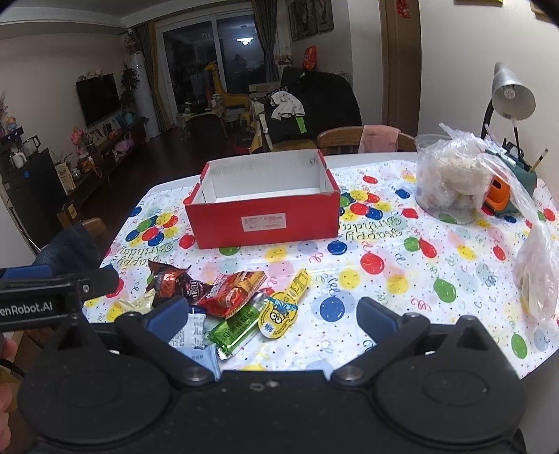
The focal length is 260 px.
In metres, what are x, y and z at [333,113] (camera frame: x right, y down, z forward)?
(0.491, -1.029, 1.950)

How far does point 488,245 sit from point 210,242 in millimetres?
592

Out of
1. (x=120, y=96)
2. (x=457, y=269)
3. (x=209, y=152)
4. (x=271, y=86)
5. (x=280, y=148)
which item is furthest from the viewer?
(x=271, y=86)

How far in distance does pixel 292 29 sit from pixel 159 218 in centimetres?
439.6

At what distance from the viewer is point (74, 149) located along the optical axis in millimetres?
2409

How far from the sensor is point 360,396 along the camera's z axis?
0.159 feet

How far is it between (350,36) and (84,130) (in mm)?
3377

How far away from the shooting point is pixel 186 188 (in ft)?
2.450

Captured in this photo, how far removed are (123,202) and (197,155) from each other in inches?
45.01

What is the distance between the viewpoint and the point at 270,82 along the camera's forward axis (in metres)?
4.265

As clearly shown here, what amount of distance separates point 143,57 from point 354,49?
3947mm

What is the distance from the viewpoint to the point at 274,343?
345 millimetres

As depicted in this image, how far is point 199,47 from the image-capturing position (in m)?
3.732

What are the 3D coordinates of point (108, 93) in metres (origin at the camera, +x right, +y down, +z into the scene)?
(-2.615, -2.271, 3.019)

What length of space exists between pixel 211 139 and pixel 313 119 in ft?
6.581

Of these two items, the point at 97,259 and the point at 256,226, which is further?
the point at 97,259

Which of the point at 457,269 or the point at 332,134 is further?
the point at 332,134

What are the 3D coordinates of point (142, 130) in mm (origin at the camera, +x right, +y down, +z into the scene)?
(-2314, -1892, 3897)

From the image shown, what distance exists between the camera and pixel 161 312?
0.330 ft

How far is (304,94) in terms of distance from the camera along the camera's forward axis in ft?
6.305

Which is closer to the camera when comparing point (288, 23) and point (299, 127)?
point (299, 127)

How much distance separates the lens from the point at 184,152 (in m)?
3.208

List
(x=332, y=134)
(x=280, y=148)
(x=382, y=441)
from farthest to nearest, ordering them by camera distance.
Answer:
(x=280, y=148) > (x=332, y=134) > (x=382, y=441)
